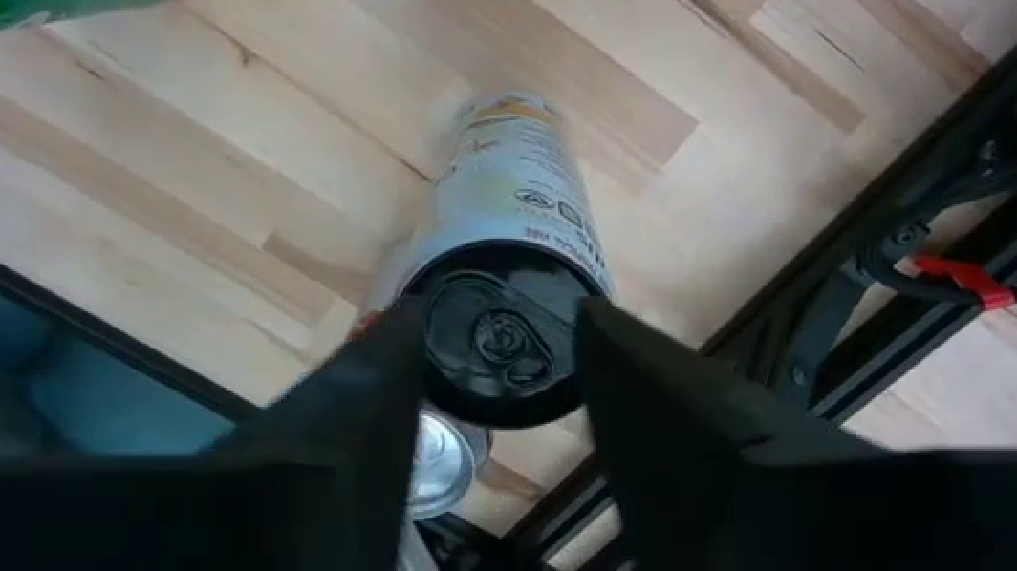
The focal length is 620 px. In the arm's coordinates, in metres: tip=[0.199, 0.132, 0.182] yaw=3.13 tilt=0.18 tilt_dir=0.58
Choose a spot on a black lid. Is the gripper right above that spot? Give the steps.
Black lid: at (503, 291)
Spot straight below the gripper: (527, 212)
Gap right in the image ≈ -0.005 m
Gap up in the image ≈ -0.015 m
Image right, in the arm's axes = (cos(yaw), sin(yaw)) = (cos(3.13), sin(3.13)) = (-1.000, 0.012)
Image up, in the arm's axes = (-sin(yaw), cos(yaw)) = (-0.012, -1.000)
Move = gap right * image right + gap up * image up = -0.005 * (-1.000, 0.012) + (-0.015) * (-0.012, -1.000) = (0.005, 0.015) m
New position = tip + move = (0.199, 0.132) + (0.005, 0.015) = (0.204, 0.147) m
Length of the move = sqrt(0.005^2 + 0.015^2) = 0.016 m
Lined up (within 0.02 m)? 0.016 < 0.02, so yes
